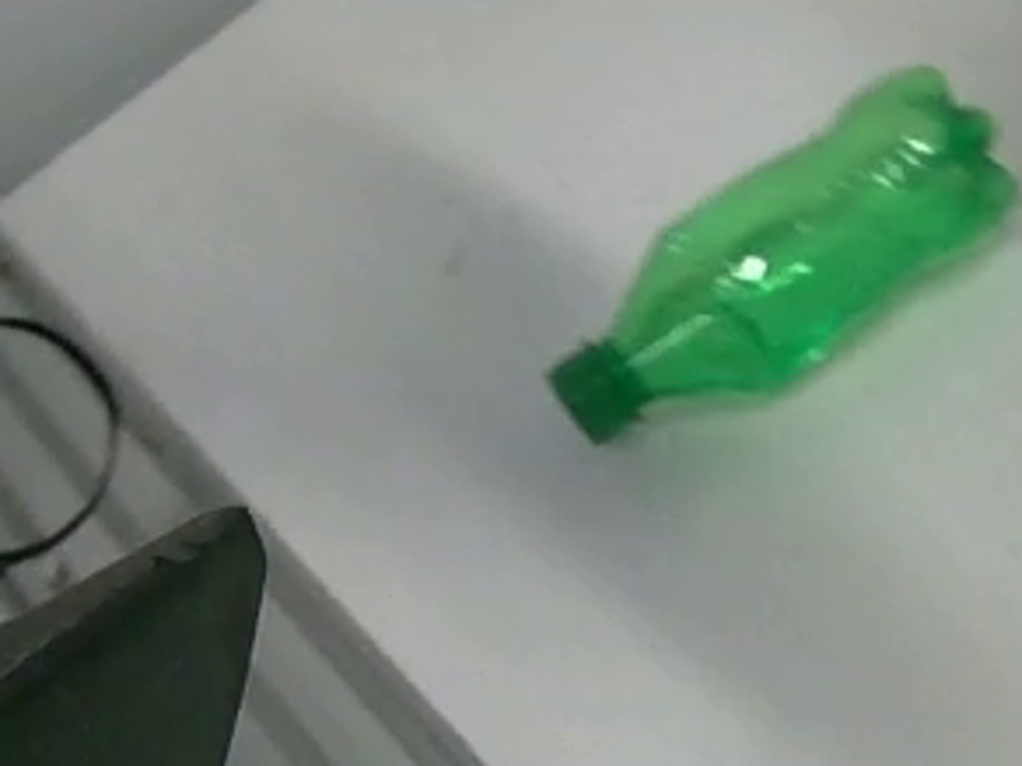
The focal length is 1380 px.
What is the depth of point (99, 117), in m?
0.765
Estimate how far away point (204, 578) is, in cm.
13.4
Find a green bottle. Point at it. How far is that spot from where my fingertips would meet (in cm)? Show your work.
Where the fingertips would meet: pixel (666, 544), depth ~ 14.9 cm
Green bottle: pixel (750, 292), depth ~ 42.4 cm
Forward = object depth - fingertip depth = 42.4 - 14.9 = 27.5 cm
Right of the fingertips ~ 2.2 cm
Down from the fingertips ~ -3.4 cm
Total distance = sqrt(forward**2 + right**2 + down**2) = sqrt(27.5**2 + 2.2**2 + (-3.4)**2) = 27.8 cm
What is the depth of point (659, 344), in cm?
42.9
